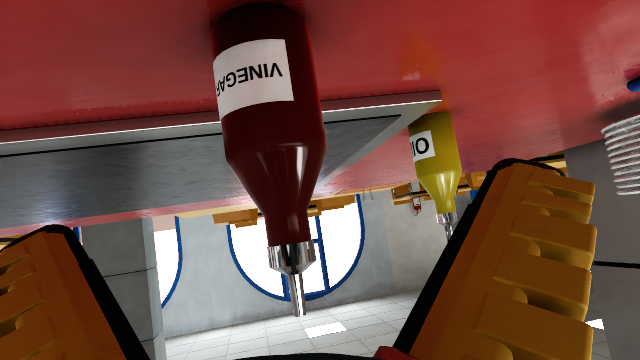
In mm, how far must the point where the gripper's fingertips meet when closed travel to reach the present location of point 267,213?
77

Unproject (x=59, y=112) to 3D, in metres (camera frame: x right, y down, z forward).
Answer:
(-0.187, -0.048, 0.285)

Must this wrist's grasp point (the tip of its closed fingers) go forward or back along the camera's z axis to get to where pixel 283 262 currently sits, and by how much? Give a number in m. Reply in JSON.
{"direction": "forward", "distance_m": 0.070}

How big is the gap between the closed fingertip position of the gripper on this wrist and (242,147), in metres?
0.08

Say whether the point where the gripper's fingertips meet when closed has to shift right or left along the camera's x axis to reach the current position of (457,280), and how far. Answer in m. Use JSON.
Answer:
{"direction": "right", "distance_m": 0.034}

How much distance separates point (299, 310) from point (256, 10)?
144 mm

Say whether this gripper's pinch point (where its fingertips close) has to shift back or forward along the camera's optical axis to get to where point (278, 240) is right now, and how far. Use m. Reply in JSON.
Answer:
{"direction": "forward", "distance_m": 0.072}

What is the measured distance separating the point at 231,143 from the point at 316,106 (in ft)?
0.15

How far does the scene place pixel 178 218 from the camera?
776.8 centimetres

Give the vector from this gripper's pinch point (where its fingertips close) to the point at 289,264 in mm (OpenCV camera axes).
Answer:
(-5, 24, 69)

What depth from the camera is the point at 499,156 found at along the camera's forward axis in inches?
40.14

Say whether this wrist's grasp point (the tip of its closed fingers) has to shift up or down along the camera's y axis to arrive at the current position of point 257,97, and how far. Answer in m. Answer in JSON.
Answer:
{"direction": "up", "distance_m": 0.053}

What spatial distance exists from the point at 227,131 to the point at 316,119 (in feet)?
0.14

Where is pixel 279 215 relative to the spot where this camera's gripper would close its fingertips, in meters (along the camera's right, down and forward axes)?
(-0.010, 0.001, 0.073)

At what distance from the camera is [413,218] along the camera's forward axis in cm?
861.2

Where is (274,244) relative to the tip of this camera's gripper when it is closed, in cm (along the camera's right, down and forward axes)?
(-1.3, 1.5, 7.3)

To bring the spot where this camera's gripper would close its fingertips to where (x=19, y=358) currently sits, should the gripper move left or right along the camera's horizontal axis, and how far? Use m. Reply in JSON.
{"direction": "left", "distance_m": 0.043}

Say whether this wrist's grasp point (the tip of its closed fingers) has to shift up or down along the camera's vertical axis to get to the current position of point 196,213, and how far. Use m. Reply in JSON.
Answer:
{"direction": "down", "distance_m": 0.234}

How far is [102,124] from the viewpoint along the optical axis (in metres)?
0.31

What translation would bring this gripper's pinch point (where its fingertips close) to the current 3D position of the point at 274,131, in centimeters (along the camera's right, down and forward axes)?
(-1.1, -3.8, 6.2)
